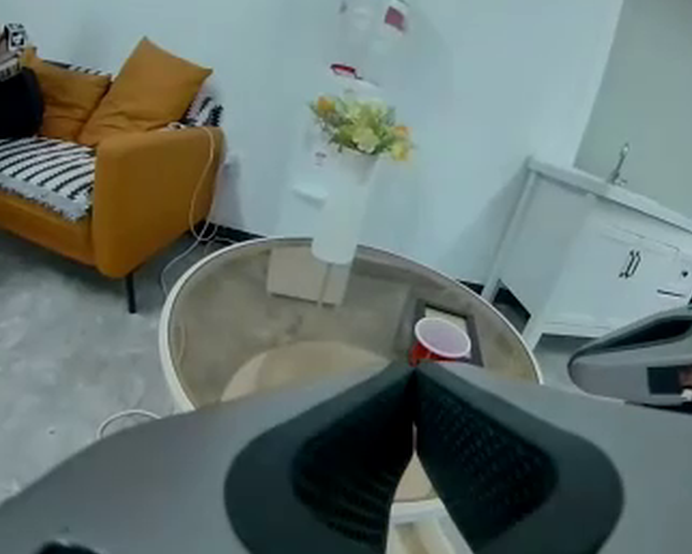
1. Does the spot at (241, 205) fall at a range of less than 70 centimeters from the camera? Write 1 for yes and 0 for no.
0
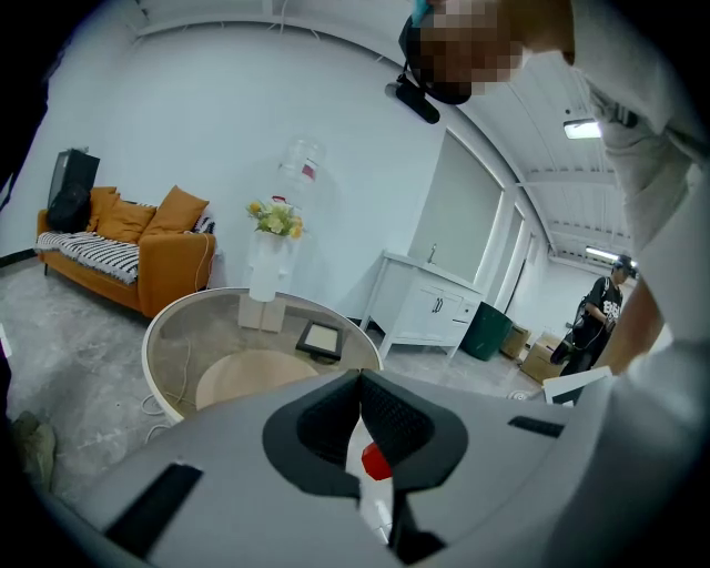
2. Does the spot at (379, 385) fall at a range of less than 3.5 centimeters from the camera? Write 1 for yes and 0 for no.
0
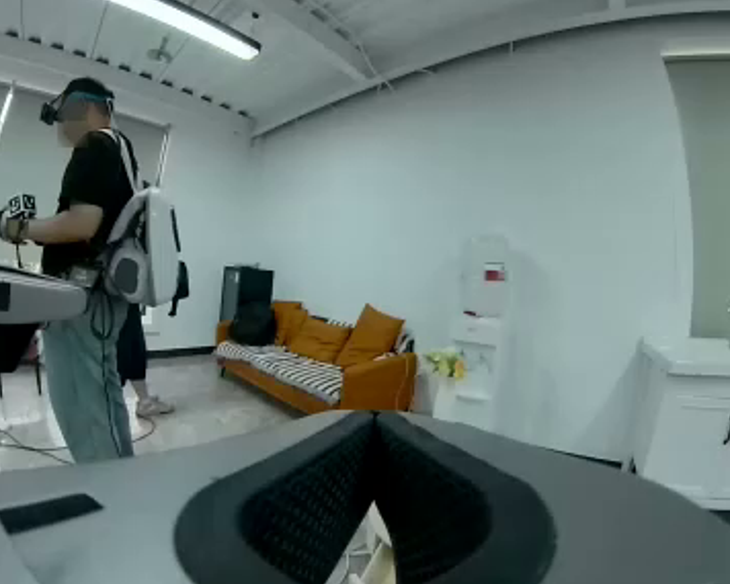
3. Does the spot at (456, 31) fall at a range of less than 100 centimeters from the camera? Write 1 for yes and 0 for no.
0
